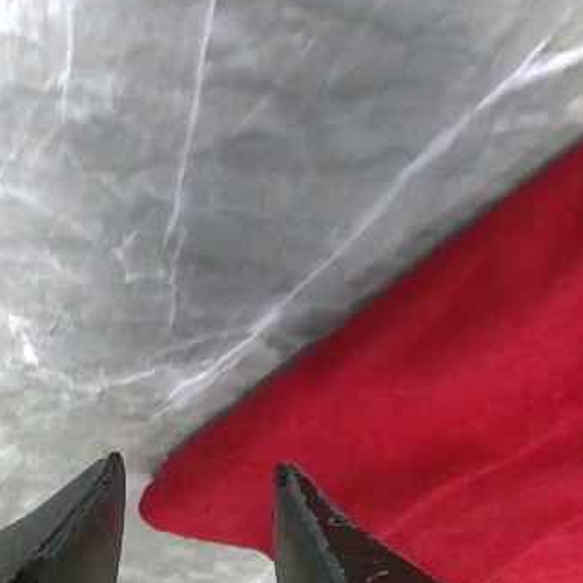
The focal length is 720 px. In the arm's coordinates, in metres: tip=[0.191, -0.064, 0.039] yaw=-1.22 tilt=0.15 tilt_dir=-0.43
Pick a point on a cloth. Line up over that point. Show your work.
Cloth: pixel (562, 418)
Spot straight below the gripper: (187, 363)
Gap right in the picture ≈ 0.099 m
Gap up in the picture ≈ -0.019 m
Picture right, in the arm's axes = (cos(yaw), sin(yaw)) = (cos(-1.22), sin(-1.22)) = (0.344, -0.939)
Picture up, in the arm's axes = (-sin(yaw), cos(yaw)) = (0.939, 0.344)
Move = gap right × picture right + gap up × picture up = 0.099 × (0.344, -0.939) + (-0.019) × (0.939, 0.344) = (0.016, -0.099) m
Goal = tip + move = (0.191, -0.064) + (0.016, -0.099) = (0.207, -0.163) m
Distance to move = √(0.016² + (-0.099)²) = 0.100 m
Lined up before moving (within 0.02 m)? 0.100 ≥ 0.02, so no
